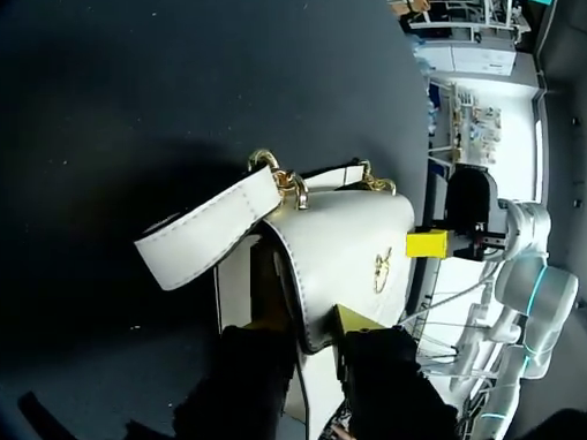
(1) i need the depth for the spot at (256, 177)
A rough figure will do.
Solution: roughly 0.09m
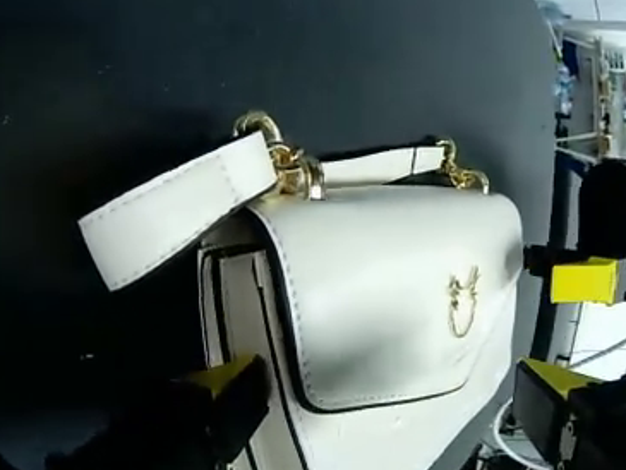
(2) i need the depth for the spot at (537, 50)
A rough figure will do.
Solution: roughly 0.44m
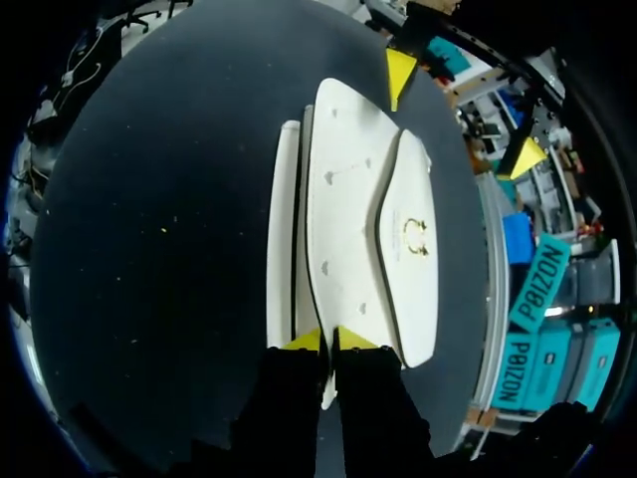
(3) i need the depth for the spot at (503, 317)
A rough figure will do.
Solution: roughly 0.56m
